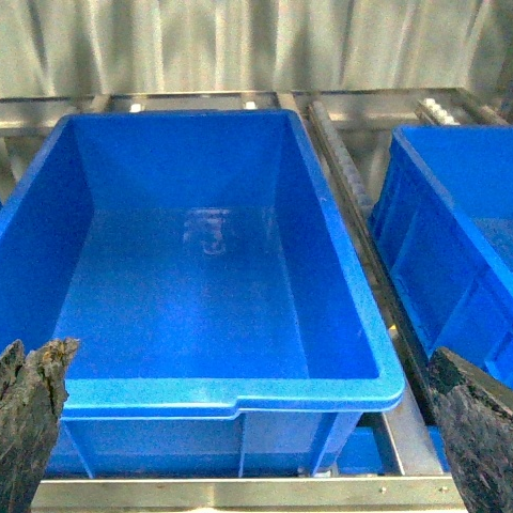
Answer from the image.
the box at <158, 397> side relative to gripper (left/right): left
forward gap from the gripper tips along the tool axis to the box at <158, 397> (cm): 12
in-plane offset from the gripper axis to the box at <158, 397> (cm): left: 4, then down: 15
